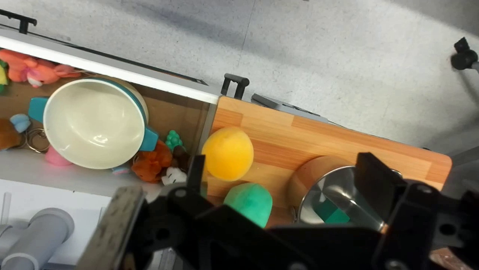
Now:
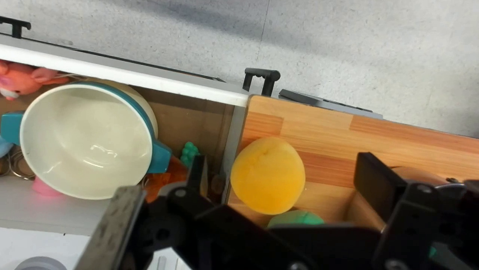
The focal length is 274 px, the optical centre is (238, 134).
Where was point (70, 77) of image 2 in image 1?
[83, 73]
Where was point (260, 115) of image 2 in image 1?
[226, 111]
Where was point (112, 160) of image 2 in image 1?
[111, 140]
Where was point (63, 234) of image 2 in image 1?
[72, 191]
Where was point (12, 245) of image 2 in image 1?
[33, 198]
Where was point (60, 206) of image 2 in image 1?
[68, 172]
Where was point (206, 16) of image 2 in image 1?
[194, 24]
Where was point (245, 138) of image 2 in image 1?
[214, 127]
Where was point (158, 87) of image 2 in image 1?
[152, 86]
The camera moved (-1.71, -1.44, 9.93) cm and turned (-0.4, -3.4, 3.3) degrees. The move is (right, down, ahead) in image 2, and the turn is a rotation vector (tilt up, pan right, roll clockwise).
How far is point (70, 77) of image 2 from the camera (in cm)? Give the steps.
Match in image 1: (83, 73)
Lens distortion: small
With the camera's turn undone = (83, 73) rotated by (0.4, 3.4, -3.3) degrees = (100, 81)
Parallax in x = 100 - 70 = 30 px
Pixels from centre = 100 - 238 = -138 px
Depth = (focal length × move right - pixels from centre × move ahead) / parallax = (274 × (-1.71) - (-138) × 9.93) / 30 = (-468.54 - (-1370.34)) / 30 = 901.8 / 30 = 30.1 cm
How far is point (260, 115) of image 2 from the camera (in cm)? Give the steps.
Match in image 1: (226, 111)
Lens distortion: small
With the camera's turn undone = (226, 111) rotated by (0.4, 3.4, -3.3) degrees = (241, 109)
Parallax in x = 241 - 260 = -19 px
Pixels from centre = 241 - 238 = 3 px
Depth = (focal length × move right - pixels from centre × move ahead) / parallax = (274 × (-1.71) - 3 × 9.93) / (-19) = (-468.54 - 29.79) / (-19) = -498.33 / (-19) = 26.2 cm
